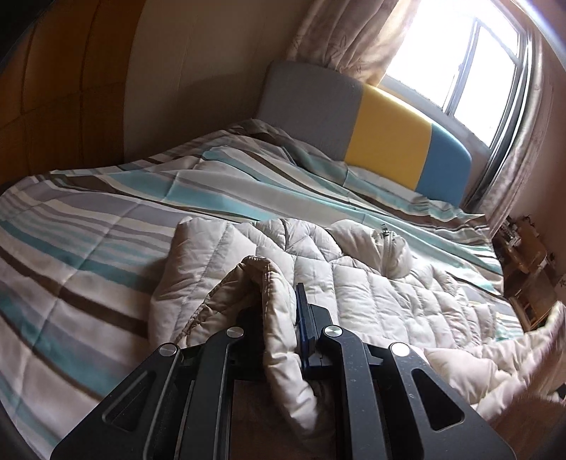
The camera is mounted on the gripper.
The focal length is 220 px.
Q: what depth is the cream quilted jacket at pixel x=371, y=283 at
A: Its depth is about 25.1 centimeters.
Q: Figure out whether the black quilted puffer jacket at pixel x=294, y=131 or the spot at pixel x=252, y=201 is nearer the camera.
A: I can't tell, because I don't see any black quilted puffer jacket.
